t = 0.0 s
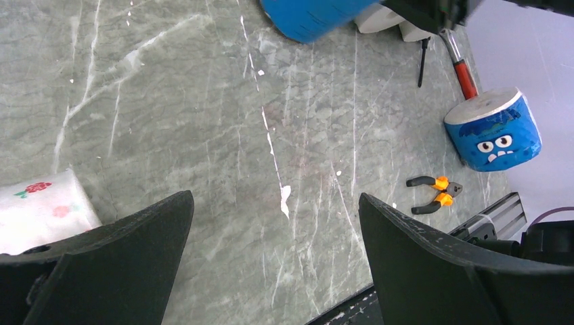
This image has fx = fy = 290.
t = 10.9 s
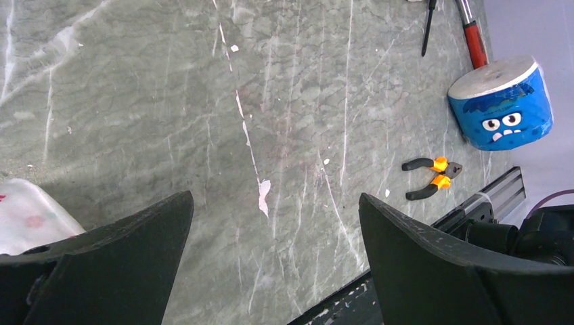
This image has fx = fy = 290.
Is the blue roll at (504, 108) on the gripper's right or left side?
Right
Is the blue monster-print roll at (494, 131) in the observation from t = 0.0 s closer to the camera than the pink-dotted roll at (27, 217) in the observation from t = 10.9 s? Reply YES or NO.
NO
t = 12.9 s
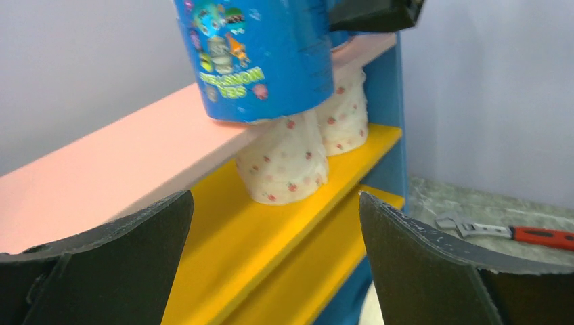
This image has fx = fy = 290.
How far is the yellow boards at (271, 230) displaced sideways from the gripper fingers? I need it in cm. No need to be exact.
1 cm to the left
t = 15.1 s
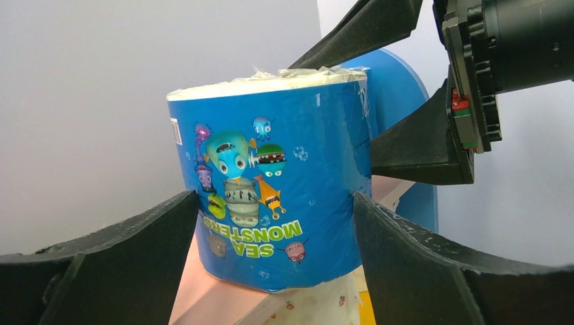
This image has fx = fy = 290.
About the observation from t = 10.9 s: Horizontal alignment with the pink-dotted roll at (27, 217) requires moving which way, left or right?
Left
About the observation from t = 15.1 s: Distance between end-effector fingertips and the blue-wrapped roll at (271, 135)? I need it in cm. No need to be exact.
4 cm
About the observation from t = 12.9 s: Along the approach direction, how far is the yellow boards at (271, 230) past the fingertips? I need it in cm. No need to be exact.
6 cm
